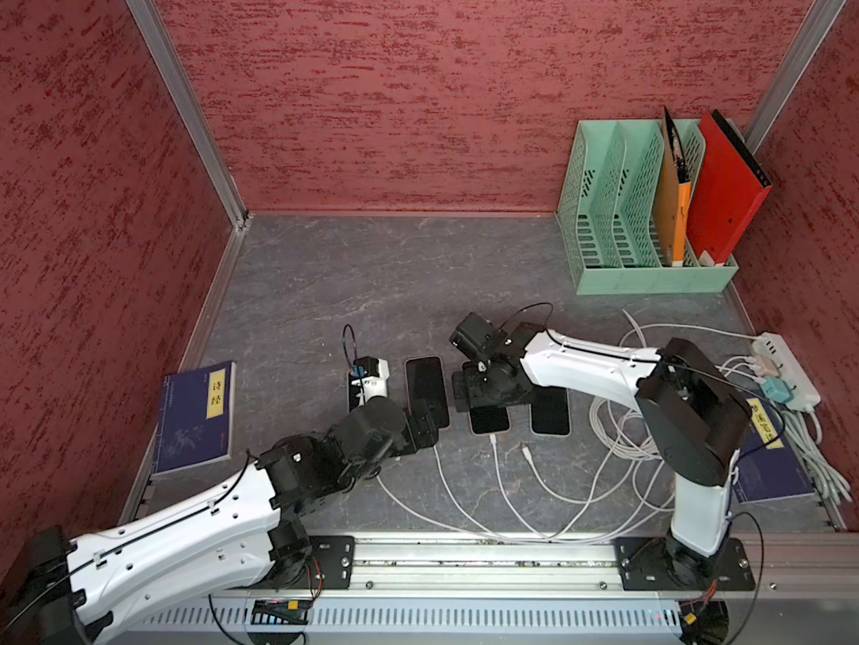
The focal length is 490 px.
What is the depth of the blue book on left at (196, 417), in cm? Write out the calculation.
True span ≈ 13.8 cm
Endpoints: (159, 416), (233, 418)
Span in the image = √((233 - 159)² + (418 - 416)²) = 74 px
Depth = focal length × true span / span in the image = 490 × 13.8 / 74 = 91.4 cm
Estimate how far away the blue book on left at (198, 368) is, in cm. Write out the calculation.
True span ≈ 13.6 cm
Endpoints: (163, 375), (234, 362)
Span in the image = √((234 - 163)² + (375 - 362)²) = 72 px
Depth = focal length × true span / span in the image = 490 × 13.6 / 72 = 92.6 cm
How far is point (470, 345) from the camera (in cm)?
75.2
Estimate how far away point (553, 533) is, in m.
0.789
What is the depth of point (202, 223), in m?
1.113
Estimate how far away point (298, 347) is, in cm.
99.8
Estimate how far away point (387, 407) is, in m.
0.613
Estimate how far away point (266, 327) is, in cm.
102.6
